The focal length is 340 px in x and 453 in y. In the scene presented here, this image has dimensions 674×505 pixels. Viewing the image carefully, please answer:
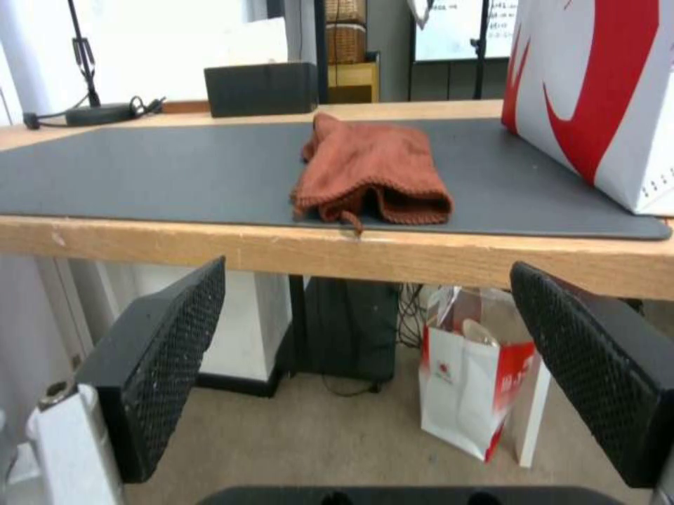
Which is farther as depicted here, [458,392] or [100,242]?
[458,392]

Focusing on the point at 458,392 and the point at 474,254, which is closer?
the point at 474,254

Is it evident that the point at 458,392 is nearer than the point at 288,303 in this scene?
Yes

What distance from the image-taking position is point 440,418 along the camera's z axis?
38.98 inches

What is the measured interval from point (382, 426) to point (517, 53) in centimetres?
86.7

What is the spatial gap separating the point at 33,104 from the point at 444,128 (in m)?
1.215

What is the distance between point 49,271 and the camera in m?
0.992

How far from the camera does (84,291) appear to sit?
108.6cm

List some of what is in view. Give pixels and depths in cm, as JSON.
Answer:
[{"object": "towel", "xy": [369, 171], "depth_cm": 22.5}]

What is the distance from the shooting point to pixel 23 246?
0.277 m

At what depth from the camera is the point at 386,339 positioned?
1.265 meters

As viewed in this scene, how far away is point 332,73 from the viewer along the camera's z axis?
2177 mm

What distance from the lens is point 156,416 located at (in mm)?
80

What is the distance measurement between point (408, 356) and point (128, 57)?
3.773 feet

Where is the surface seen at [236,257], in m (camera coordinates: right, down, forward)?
(-0.071, 0.002, 0.237)

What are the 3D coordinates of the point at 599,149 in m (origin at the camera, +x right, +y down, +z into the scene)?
(0.189, -0.057, 0.246)

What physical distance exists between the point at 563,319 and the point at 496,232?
12.3 centimetres

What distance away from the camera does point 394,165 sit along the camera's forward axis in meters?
0.248
